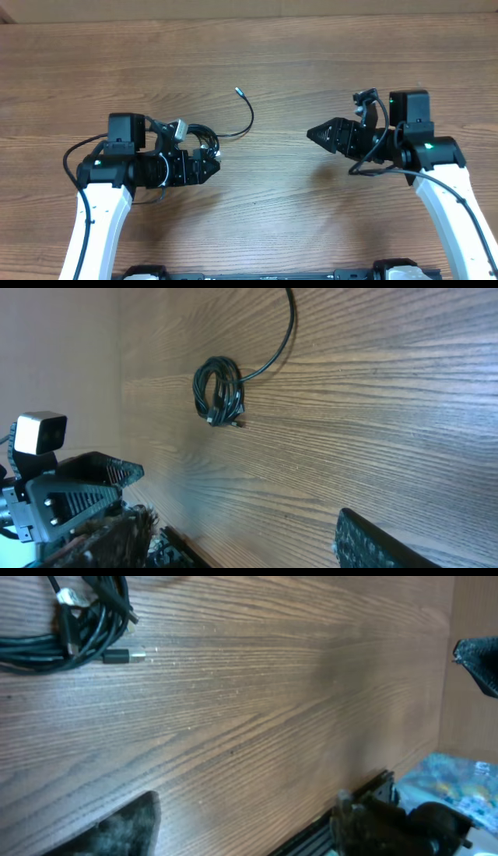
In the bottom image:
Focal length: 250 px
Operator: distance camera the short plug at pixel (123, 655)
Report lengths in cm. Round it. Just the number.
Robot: 20
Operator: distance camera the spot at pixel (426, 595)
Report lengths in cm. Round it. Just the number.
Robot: 62
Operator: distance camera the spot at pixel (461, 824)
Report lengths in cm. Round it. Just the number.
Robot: 38
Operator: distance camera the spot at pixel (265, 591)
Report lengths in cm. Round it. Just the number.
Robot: 29
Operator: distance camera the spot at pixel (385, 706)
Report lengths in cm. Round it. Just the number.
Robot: 54
